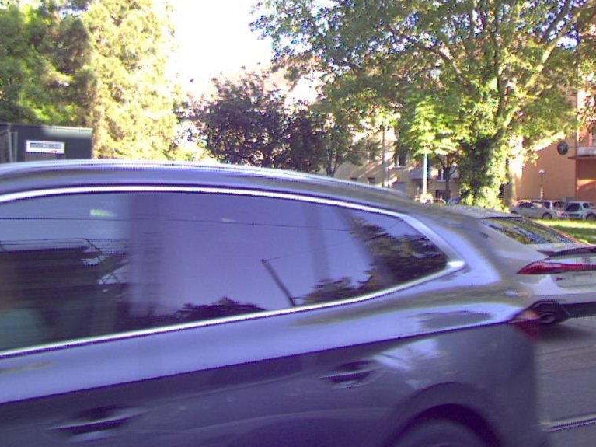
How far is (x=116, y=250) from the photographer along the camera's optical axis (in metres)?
2.61

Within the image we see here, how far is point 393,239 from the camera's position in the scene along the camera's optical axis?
2.92 metres

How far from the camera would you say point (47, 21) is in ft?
124

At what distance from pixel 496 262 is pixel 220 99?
148ft

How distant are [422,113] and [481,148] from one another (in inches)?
627

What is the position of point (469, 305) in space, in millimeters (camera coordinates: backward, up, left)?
(-2970, -298, -642)

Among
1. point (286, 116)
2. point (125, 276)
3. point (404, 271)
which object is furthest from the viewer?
point (286, 116)

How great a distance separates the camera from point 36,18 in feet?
124

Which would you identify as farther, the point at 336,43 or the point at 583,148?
the point at 583,148

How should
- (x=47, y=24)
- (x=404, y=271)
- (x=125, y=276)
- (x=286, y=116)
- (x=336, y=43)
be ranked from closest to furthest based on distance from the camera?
(x=125, y=276) → (x=404, y=271) → (x=47, y=24) → (x=336, y=43) → (x=286, y=116)

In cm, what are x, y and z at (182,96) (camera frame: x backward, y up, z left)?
(-5281, 858, 812)

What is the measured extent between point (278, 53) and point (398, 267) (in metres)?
49.2

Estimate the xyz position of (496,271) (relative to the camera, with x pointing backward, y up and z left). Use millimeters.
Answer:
(-3218, -189, -804)

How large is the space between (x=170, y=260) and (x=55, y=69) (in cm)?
3802

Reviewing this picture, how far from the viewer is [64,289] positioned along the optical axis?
3469mm

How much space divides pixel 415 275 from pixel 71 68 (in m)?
36.9

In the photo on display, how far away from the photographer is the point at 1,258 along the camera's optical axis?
6.60ft

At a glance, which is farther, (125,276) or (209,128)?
(209,128)

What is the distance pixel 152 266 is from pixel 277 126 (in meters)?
48.6

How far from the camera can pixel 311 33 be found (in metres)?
44.6

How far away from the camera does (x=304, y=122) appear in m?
50.5

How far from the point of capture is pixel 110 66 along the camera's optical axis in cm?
3846

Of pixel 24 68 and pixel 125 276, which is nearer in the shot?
pixel 125 276
